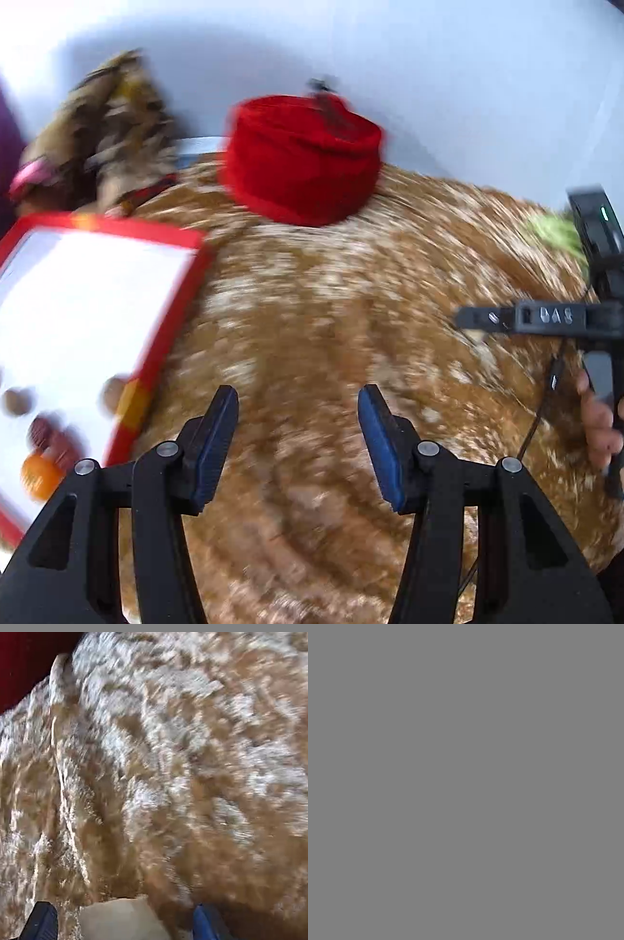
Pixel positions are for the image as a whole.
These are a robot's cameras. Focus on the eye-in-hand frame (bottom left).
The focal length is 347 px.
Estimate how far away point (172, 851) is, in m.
0.125
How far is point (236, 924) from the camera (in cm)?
10.7
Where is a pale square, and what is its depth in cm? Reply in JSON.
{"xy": [127, 933], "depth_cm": 11.0}
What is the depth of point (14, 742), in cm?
18.7
